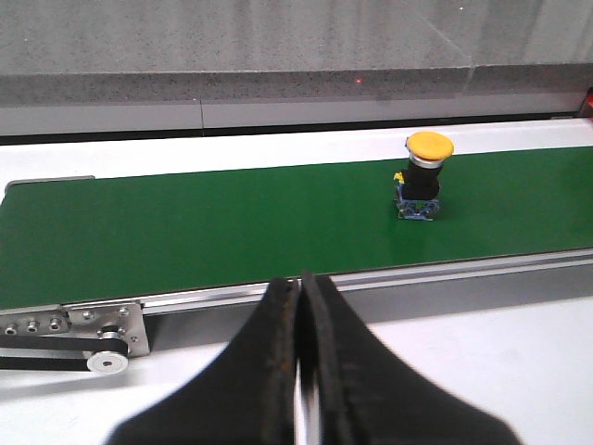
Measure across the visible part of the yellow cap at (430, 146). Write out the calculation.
Real size ~ 3.9 cm
Endpoints: (407, 146), (453, 146)
Size in pixels = 453 - 407 = 46 px
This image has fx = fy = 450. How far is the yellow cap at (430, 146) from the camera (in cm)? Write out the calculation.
Distance from the camera = focal length * real size / size in pixels = 450 * 3.9 / 46 = 38.2 cm
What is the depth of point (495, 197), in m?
0.443
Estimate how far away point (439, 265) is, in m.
0.376
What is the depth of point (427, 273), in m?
0.377
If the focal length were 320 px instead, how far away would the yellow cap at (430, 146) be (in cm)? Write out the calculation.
Distance from the camera = focal length * real size / size in pixels = 320 * 3.9 / 46 = 27.1 cm
